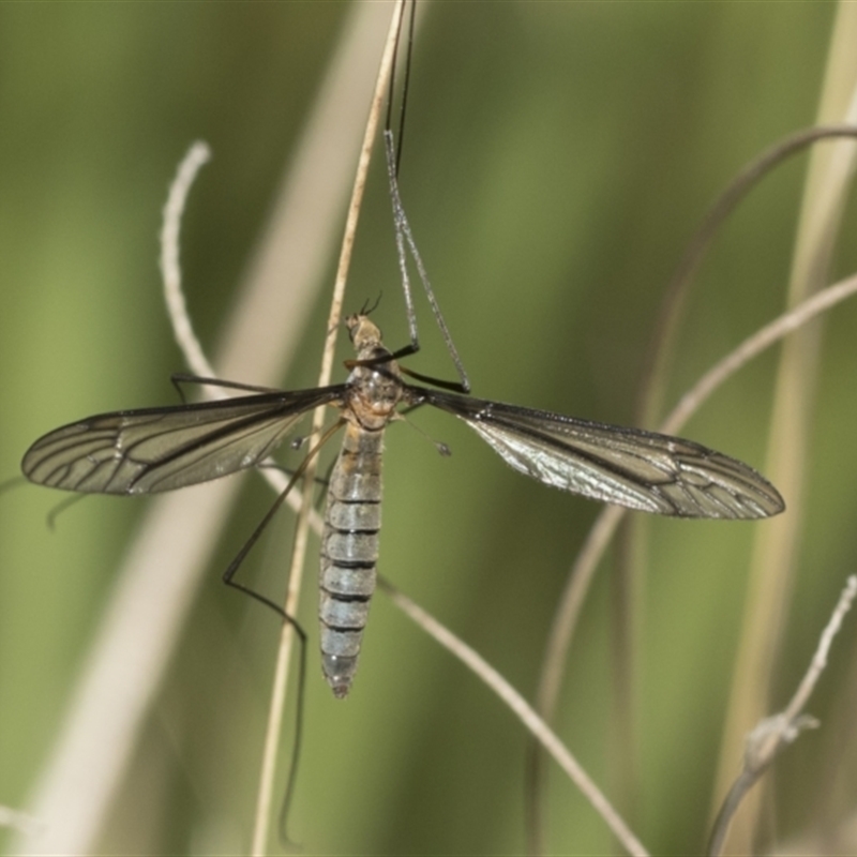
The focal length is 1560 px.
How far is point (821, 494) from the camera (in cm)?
9.2
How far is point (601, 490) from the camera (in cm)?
7.5
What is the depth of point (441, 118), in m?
0.094
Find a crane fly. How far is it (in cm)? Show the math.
Position in the image: (359, 468)
Endpoints: (27, 457), (782, 500)
Size in the image = √((782 - 27)² + (500 - 457)²) = 756 px
True size ≈ 3.6 cm
Distance from the camera = focal length · true size / size in the image = 1560 · 3.6 / 756 = 7.4 cm
